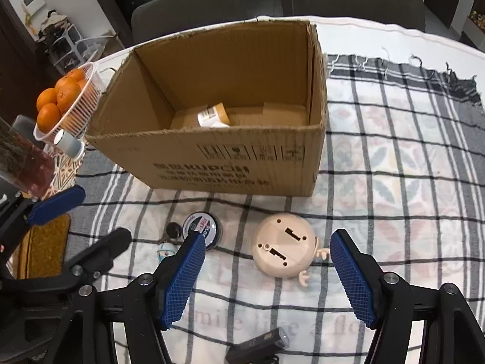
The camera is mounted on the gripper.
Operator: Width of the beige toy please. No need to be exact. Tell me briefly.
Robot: 69 mm or so.
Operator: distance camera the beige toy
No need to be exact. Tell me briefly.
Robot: Maybe 216 mm.
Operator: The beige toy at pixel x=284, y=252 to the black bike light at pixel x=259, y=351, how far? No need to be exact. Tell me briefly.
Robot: Roughly 114 mm in a straight line.
